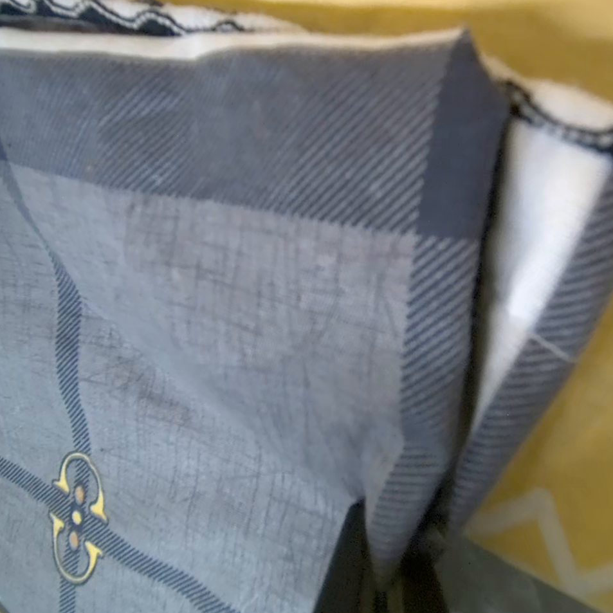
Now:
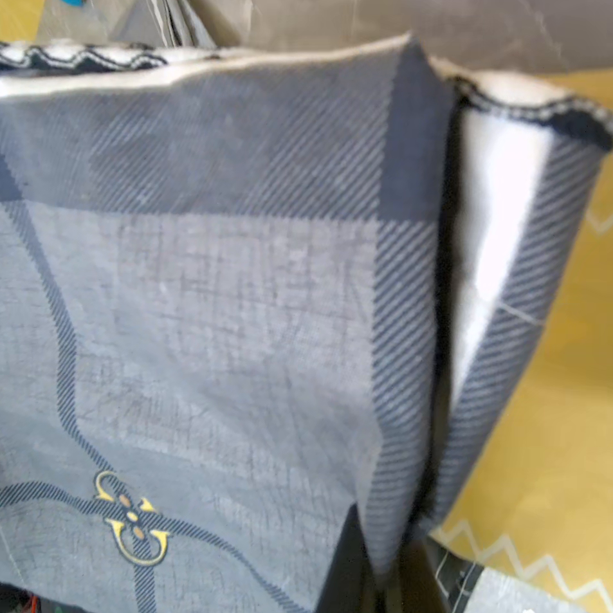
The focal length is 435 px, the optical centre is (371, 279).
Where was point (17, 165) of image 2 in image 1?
moved
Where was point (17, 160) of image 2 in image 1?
moved
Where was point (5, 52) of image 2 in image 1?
moved
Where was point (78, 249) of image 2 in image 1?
moved
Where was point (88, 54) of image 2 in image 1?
moved
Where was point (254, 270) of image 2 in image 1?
moved
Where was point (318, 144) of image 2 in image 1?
moved
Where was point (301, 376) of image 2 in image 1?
moved
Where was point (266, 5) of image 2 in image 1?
out of view
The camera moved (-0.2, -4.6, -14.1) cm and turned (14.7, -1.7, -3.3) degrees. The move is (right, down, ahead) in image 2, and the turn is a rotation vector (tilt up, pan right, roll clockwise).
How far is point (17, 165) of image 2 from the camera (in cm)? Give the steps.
In image 1: it moved, so can't triangulate
Estimated depth ≈ 10.3 cm
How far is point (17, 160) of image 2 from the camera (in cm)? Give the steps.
In image 1: it moved, so can't triangulate
Estimated depth ≈ 10.2 cm
